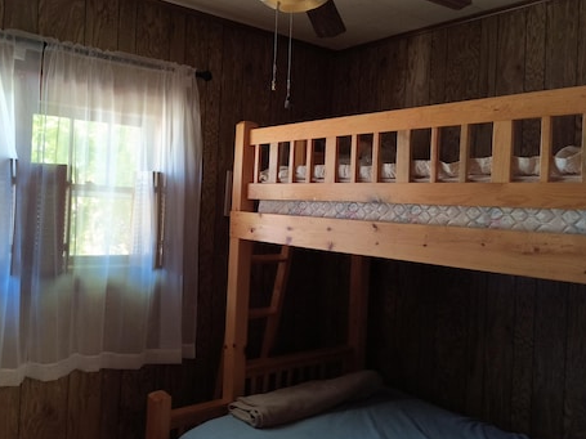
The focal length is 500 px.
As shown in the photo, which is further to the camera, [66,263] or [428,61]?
[428,61]

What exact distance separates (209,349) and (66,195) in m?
1.30

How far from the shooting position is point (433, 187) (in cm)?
175

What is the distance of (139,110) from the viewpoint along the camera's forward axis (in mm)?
2579

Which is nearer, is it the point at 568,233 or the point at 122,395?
the point at 568,233

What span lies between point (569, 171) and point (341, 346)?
1979 millimetres

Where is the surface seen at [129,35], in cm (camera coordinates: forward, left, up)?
(262, 89, 101)

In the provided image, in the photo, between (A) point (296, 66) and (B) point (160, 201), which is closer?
(B) point (160, 201)

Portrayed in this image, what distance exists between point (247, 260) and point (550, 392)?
5.32 feet

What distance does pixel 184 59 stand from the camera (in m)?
2.84

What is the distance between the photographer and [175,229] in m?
2.71

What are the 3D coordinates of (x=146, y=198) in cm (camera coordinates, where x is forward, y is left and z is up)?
(260, 79, 11)

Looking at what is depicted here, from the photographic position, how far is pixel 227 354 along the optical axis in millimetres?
2595

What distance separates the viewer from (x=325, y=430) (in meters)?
2.31

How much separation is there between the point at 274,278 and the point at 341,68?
1.57m

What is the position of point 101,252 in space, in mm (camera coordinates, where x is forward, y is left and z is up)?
(2483, 984, -172)

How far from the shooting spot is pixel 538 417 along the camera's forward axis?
262cm

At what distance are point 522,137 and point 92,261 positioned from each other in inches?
91.2

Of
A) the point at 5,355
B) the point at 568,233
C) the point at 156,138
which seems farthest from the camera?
the point at 156,138

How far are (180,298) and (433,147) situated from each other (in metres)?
1.62

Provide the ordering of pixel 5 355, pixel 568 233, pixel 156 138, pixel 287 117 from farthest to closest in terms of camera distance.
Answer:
pixel 287 117 > pixel 156 138 > pixel 5 355 > pixel 568 233

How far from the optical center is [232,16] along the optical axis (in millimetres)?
2939

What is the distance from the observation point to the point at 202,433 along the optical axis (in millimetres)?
2194
